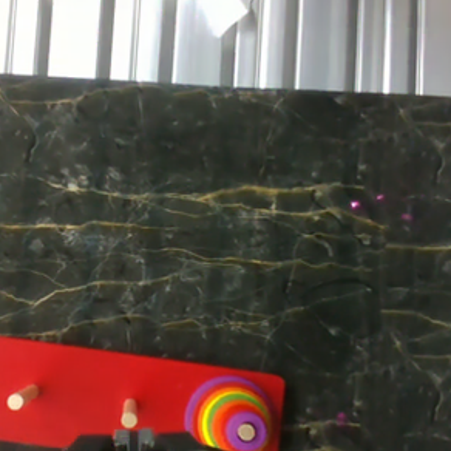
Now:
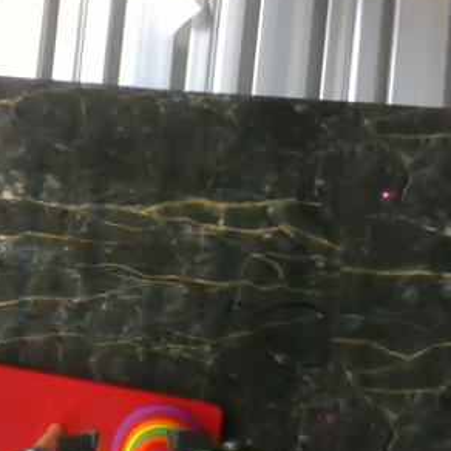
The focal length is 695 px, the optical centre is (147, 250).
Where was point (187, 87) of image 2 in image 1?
[236, 83]
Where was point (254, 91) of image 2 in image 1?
[297, 86]
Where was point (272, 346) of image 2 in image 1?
[326, 320]
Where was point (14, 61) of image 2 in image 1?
[74, 63]
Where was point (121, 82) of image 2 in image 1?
[175, 80]
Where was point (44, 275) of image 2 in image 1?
[109, 261]
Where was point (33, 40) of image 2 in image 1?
[91, 44]
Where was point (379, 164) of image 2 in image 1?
[415, 149]
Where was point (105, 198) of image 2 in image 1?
[164, 187]
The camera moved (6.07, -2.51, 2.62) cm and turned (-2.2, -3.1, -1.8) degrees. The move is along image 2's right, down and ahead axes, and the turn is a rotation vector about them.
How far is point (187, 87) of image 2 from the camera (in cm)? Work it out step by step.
Same point in image 1: (236, 83)
Lens distortion: small
With the camera's turn undone = (236, 83) rotated by (2.2, 3.1, 1.8) degrees = (281, 56)
Parallax in x = 281 - 187 = 94 px
Pixels from centre = 281 - 147 = 134 px
Depth = (focal length * move right - pixels from centre * move ahead) / parallax = (695 * 6.07 - 134 * 2.62) / 94 = (4218.65 - 351.08) / 94 = 3867.57 / 94 = 41.1 cm
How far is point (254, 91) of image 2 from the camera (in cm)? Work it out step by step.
Same point in image 1: (297, 86)
Lens distortion: small
With the camera's turn undone = (297, 86) rotated by (2.2, 3.1, 1.8) degrees = (344, 61)
Parallax in x = 344 - 254 = 90 px
Pixels from centre = 344 - 147 = 197 px
Depth = (focal length * move right - pixels from centre * move ahead) / parallax = (695 * 6.07 - 197 * 2.62) / 90 = (4218.65 - 516.14) / 90 = 3702.51 / 90 = 41.1 cm
